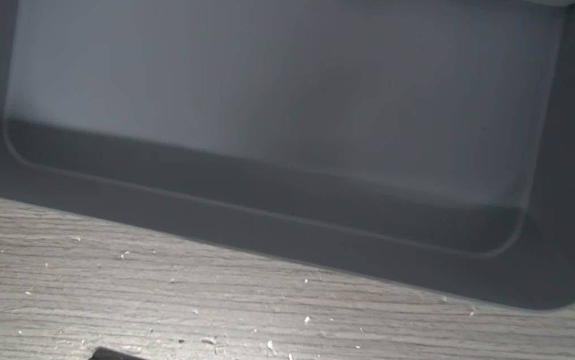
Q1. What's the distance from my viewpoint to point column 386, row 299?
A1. 18.5 cm

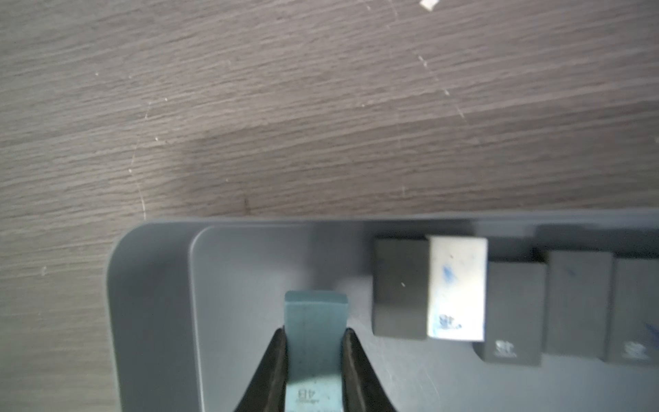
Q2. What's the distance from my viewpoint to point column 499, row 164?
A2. 10.9 cm

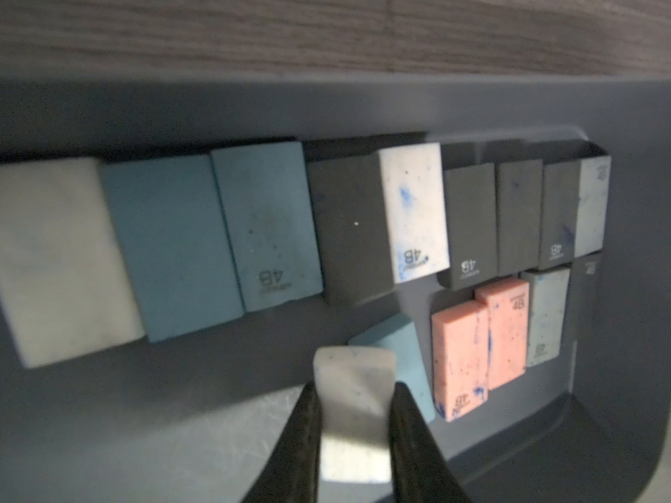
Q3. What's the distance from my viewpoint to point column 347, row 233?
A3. 8.9 cm

